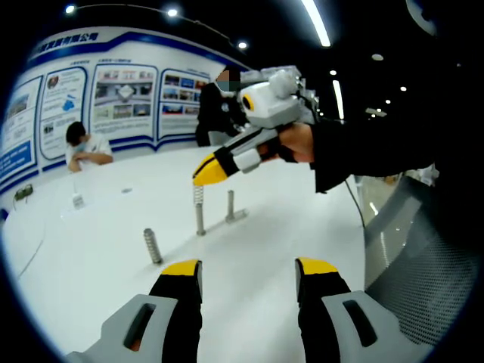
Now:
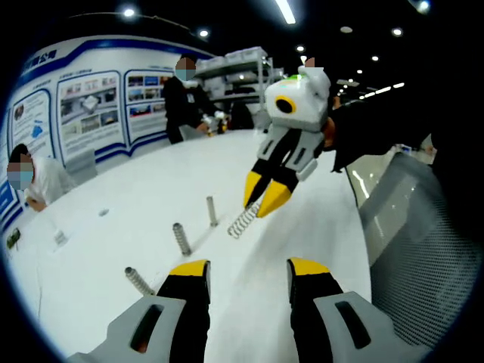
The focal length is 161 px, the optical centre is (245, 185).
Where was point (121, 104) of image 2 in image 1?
[155, 100]
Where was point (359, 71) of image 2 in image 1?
[388, 101]
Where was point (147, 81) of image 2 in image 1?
[183, 82]
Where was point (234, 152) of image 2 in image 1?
hidden
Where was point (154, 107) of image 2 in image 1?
[187, 108]
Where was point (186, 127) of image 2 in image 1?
[215, 133]
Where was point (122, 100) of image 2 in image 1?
[157, 96]
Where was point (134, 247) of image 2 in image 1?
[152, 222]
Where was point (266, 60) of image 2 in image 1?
[299, 81]
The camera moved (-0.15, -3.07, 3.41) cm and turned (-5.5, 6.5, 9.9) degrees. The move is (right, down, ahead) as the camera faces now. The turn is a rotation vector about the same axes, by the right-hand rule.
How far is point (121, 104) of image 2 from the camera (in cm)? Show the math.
In image 1: (155, 100)
Lens distortion: too large to triangulate
Estimated depth ≈ 143.1 cm
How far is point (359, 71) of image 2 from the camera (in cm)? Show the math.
In image 1: (388, 101)
Lens distortion: too large to triangulate
Estimated depth ≈ 311.7 cm
